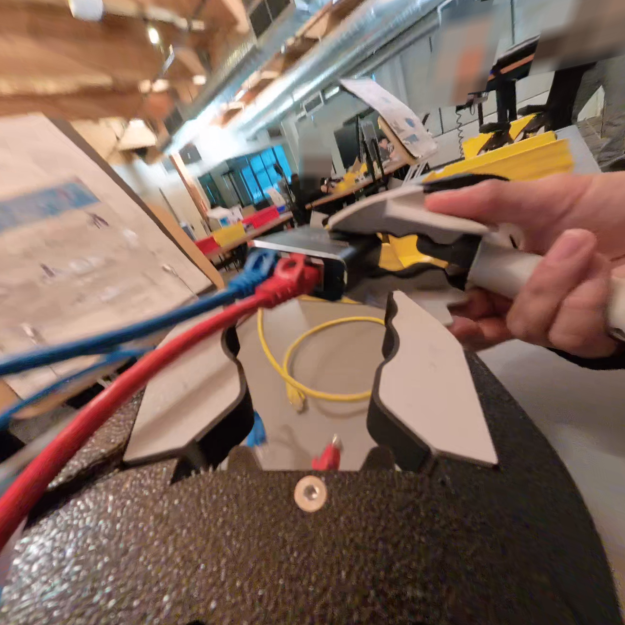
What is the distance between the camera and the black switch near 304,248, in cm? Roughly 12.7 centimeters.
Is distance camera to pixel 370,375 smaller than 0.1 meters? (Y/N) N
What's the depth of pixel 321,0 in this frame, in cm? About 290.2 centimeters.
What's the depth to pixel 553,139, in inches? Close to 25.5 inches.
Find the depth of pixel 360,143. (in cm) 231.0 centimeters, roughly.
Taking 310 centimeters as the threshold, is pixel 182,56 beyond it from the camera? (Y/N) Y
